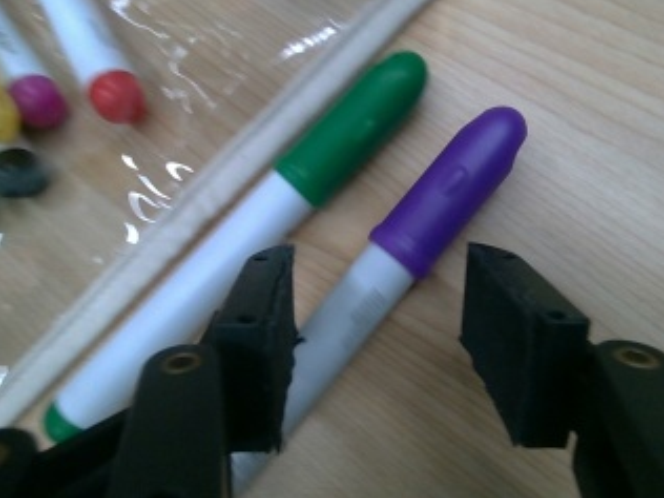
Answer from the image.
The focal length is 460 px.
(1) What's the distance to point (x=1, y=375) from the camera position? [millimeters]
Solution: ~135 mm
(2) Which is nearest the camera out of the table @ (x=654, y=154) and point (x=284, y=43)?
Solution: the table @ (x=654, y=154)
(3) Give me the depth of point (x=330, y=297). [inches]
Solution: ~4.4 in
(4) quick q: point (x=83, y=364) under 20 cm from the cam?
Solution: yes
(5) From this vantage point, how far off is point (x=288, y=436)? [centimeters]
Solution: ~11.8 cm
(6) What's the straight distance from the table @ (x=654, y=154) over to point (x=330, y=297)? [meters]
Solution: ~0.091 m
